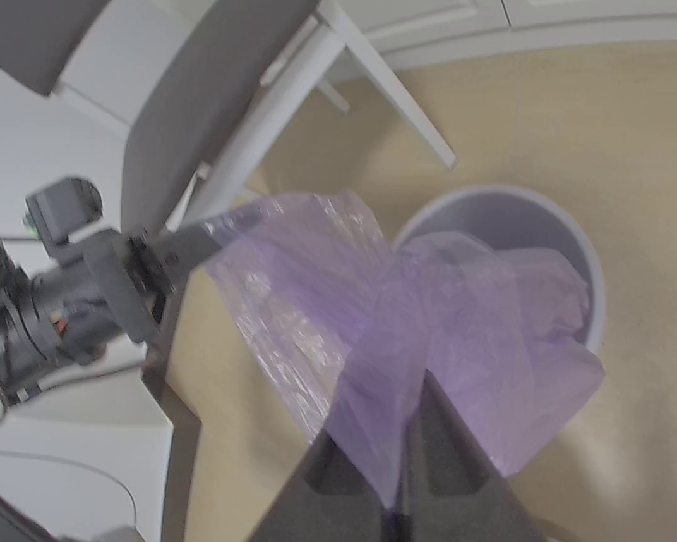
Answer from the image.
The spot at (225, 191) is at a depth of 37.0 centimetres.
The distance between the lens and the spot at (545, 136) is 47.9 centimetres.
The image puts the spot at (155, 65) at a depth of 86.0 centimetres.
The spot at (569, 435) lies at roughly 39.5 centimetres from the camera.
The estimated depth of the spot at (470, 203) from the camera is 32.6 centimetres.
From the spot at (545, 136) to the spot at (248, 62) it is 50.8 centimetres.
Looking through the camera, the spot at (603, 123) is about 41.1 centimetres away.
